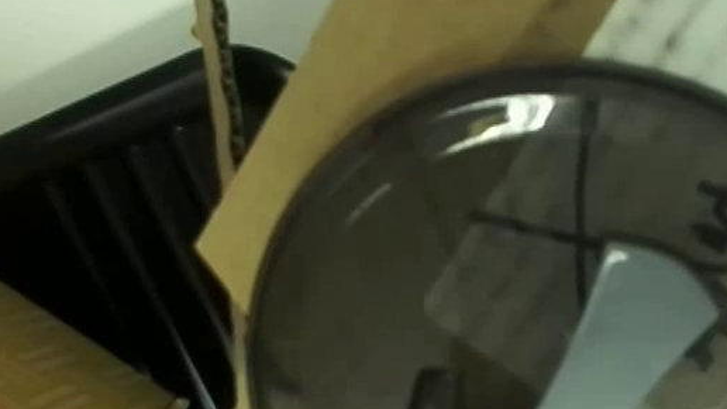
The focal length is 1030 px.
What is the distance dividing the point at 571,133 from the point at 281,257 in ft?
0.174

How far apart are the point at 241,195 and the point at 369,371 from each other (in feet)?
0.122

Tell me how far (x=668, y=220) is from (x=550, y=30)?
1.39 inches

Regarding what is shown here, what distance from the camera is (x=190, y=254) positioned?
13.37 inches

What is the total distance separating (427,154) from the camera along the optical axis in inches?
6.64

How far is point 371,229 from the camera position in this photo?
17.4 cm

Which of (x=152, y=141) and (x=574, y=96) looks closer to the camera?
(x=574, y=96)

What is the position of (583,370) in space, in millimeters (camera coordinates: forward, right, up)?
(166, 36, -27)

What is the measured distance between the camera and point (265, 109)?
0.298 meters

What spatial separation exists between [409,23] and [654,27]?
3.9 centimetres

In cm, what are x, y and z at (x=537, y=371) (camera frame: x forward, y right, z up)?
(17.3, 2.9, -2.8)

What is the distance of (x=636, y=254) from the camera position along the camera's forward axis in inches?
6.35

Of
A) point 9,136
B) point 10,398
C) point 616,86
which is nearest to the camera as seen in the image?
point 616,86

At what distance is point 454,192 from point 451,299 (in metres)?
0.019

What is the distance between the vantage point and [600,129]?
0.523 feet

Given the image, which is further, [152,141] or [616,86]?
[152,141]

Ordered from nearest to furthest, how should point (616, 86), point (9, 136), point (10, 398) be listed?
point (616, 86), point (10, 398), point (9, 136)

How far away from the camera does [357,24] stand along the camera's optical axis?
0.558 ft

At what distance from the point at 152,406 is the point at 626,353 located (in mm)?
172

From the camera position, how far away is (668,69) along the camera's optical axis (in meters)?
0.156

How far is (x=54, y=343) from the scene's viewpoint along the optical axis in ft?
1.008

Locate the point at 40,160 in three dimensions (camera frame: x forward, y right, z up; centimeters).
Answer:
(31.5, -9.0, 1.2)
